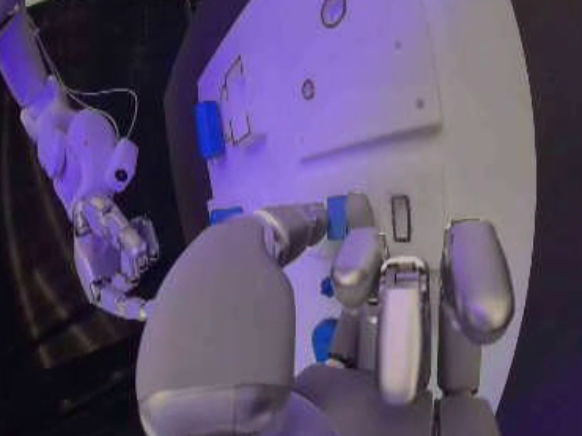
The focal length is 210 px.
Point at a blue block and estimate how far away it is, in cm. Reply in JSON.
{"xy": [209, 133], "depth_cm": 24.5}
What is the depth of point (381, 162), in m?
0.127
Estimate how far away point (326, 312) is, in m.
0.204
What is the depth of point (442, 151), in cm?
10.1
